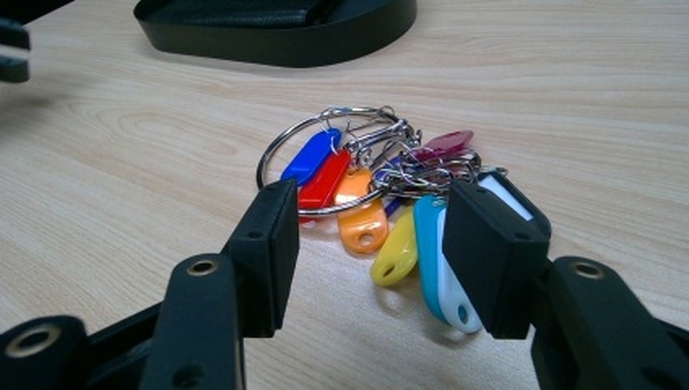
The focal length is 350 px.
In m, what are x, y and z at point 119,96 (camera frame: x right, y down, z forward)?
(-0.189, -0.083, 0.296)

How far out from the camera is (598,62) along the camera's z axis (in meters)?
0.211

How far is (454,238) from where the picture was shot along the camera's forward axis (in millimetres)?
94

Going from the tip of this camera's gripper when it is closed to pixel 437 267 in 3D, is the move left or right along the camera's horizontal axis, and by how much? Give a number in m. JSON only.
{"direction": "right", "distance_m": 0.024}

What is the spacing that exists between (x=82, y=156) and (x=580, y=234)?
29.9 centimetres

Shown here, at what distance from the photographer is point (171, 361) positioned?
48 millimetres

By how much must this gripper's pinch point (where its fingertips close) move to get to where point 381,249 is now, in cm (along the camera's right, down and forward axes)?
(0.6, 1.6, 3.3)

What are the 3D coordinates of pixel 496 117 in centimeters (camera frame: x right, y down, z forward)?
(8.4, -4.3, 19.5)

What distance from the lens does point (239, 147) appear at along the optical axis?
0.219 m

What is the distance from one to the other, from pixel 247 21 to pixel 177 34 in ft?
0.209

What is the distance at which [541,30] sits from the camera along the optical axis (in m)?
0.247

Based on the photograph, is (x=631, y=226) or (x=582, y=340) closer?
(x=582, y=340)

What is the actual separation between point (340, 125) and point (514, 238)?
0.513 feet

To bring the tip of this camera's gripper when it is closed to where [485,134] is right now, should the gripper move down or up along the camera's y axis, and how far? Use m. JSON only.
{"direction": "up", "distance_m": 0.039}

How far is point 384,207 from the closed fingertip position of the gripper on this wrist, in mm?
49

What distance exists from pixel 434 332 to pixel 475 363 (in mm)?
16

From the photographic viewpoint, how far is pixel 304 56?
26.2 cm

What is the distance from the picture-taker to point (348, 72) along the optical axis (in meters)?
0.255

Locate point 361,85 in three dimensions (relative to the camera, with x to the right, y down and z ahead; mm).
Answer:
(12, -74, 240)

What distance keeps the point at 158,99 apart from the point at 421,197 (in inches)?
9.48

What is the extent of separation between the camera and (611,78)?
199 millimetres

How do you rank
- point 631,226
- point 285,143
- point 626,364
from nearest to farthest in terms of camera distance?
1. point 626,364
2. point 631,226
3. point 285,143

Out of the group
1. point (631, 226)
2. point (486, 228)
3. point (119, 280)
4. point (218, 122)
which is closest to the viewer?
point (486, 228)

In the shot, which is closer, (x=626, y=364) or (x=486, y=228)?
(x=626, y=364)

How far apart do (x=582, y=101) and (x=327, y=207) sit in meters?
0.152

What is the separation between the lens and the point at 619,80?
197 millimetres

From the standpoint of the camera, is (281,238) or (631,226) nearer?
(281,238)
